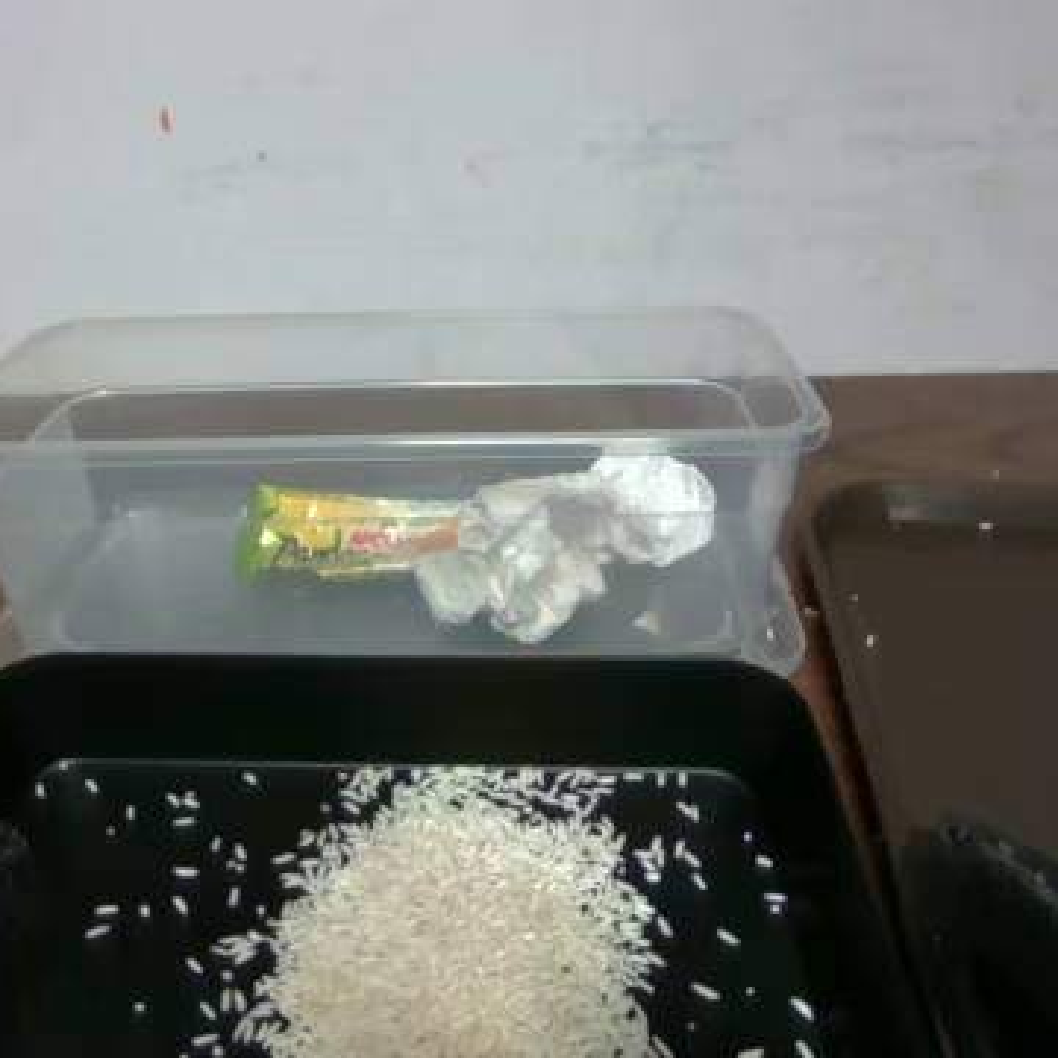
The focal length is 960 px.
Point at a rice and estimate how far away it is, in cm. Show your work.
Location: (459, 912)
Edge pixels: (283, 913), (650, 913)
Span in pixels = 650 - 283 = 367 px
Physical span ~ 10.7 cm
Distance from the camera = focal length * physical span / span in pixels = 960 * 10.7 / 367 = 28.0 cm
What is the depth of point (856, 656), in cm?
37.0
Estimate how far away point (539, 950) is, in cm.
26.6
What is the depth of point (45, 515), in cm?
34.8
